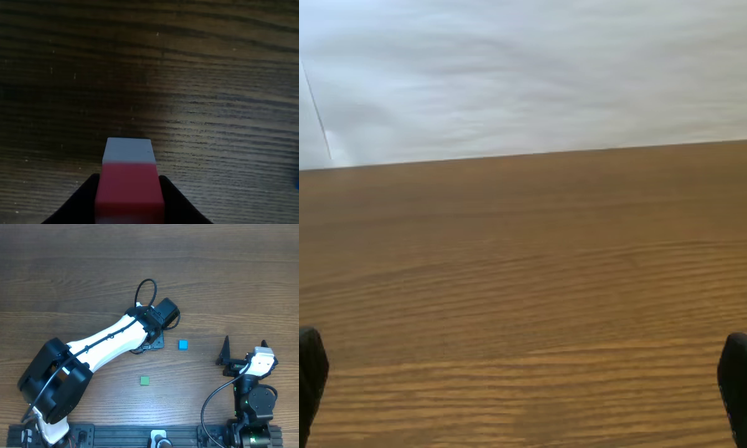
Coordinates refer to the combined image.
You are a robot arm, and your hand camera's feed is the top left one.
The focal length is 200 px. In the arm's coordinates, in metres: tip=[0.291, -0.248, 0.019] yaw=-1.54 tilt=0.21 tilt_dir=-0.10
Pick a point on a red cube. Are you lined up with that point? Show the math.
Red cube: pixel (126, 194)
Where the gripper would land: (126, 158)
Error right in the picture ≈ -0.001 m
Error up in the picture ≈ 0.014 m (as if seen from straight overhead; perspective puts the point's pixel below the landing spot)
Picture right, in the arm's axes = (cos(yaw), sin(yaw)) = (cos(-1.54), sin(-1.54)) = (0.031, -1.000)
Picture up, in the arm's axes = (-sin(yaw), cos(yaw)) = (1.000, 0.031)
Move = error right · picture right + error up · picture up = -0.001 · (0.031, -1.000) + 0.014 · (1.000, 0.031) = (0.014, 0.001) m
Target = tip + move = (0.291, -0.248) + (0.014, 0.001) = (0.305, -0.247) m
Length of the move = √(0.014² + 0.001²) = 0.014 m
Lined up (within 0.02 m)? 0.014 < 0.02, so yes
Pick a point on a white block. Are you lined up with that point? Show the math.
White block: pixel (128, 151)
Where the gripper would land: (126, 158)
Error right in the picture ≈ 0.000 m
Error up in the picture ≈ 0.014 m
Picture right, in the arm's axes = (cos(yaw), sin(yaw)) = (cos(-1.54), sin(-1.54)) = (0.031, -1.000)
Picture up, in the arm's axes = (-sin(yaw), cos(yaw)) = (1.000, 0.031)
Move = error right · picture right + error up · picture up = 0.000 · (0.031, -1.000) + 0.014 · (1.000, 0.031) = (0.014, 0.000) m
Target = tip + move = (0.291, -0.248) + (0.014, 0.000) = (0.305, -0.248) m
Length of the move = √(0.014² + 0.000²) = 0.014 m
Lined up (within 0.02 m)? 0.014 < 0.02, so yes
